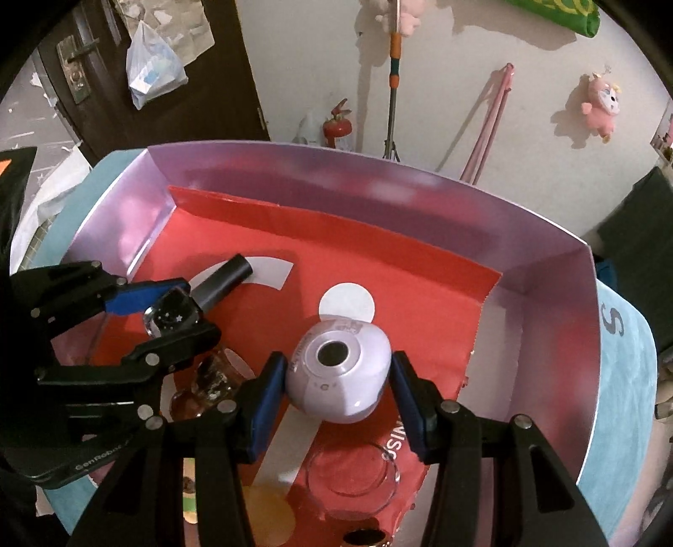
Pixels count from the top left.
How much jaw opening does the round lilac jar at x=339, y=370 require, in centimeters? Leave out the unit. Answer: 4
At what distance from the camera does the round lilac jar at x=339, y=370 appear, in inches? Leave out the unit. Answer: 4
